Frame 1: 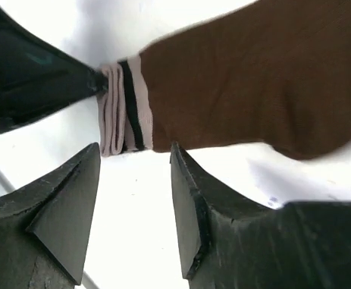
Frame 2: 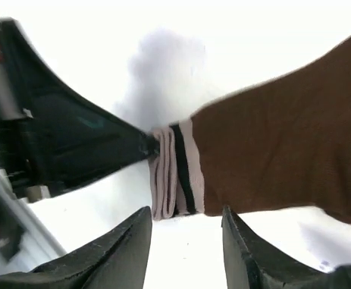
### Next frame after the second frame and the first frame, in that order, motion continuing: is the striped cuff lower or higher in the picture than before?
higher

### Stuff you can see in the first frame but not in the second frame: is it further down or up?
down

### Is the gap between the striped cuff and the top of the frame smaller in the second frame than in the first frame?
no

